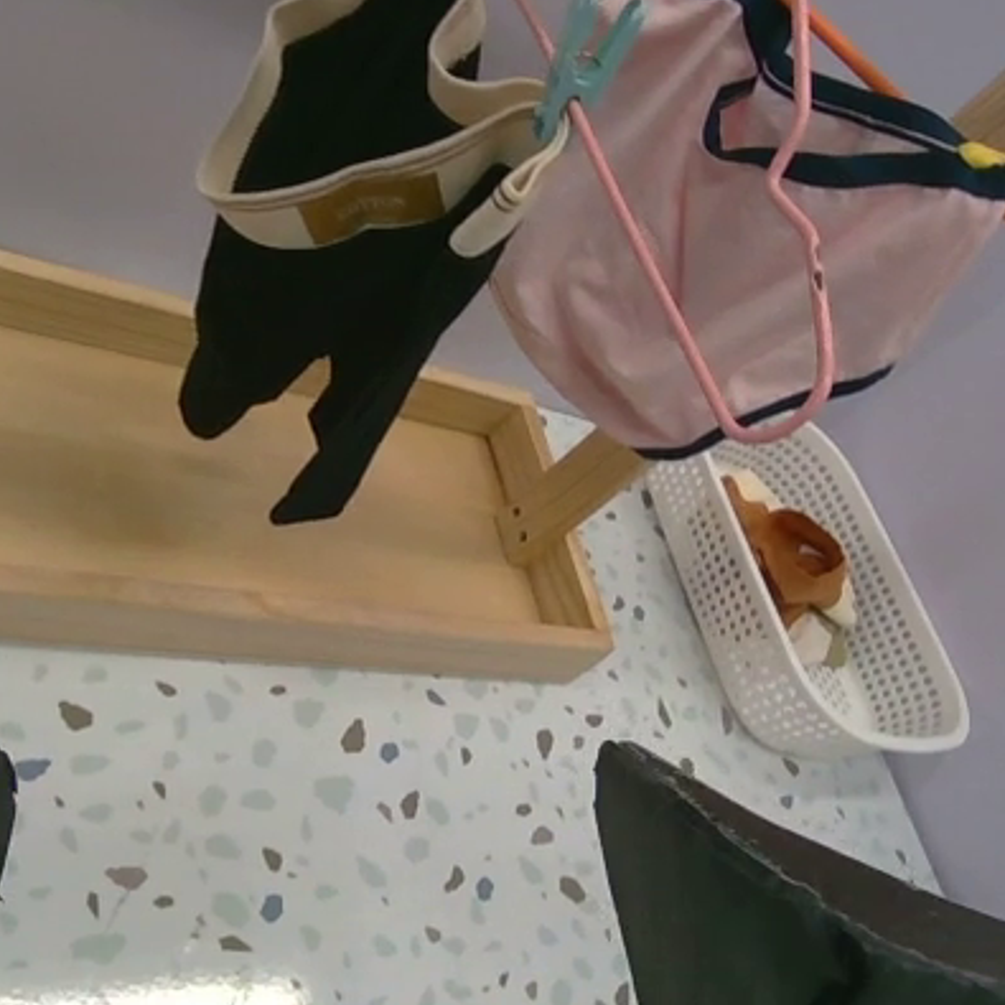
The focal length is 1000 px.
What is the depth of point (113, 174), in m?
0.626
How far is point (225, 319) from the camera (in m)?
0.471
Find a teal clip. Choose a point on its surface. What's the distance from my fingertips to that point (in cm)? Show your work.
Where the fingertips would meet: pixel (304, 757), depth ≈ 14.8 cm
Teal clip: pixel (583, 69), depth ≈ 35.5 cm
Forward = object depth - fingertip depth = 35.5 - 14.8 = 20.7 cm
Right of the fingertips ≈ 8.9 cm
Down from the fingertips ≈ -21.3 cm
Distance = √(forward² + right² + down²) = √(20.7² + 8.9² + (-21.3)²) = 31.0 cm
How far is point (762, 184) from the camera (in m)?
0.463
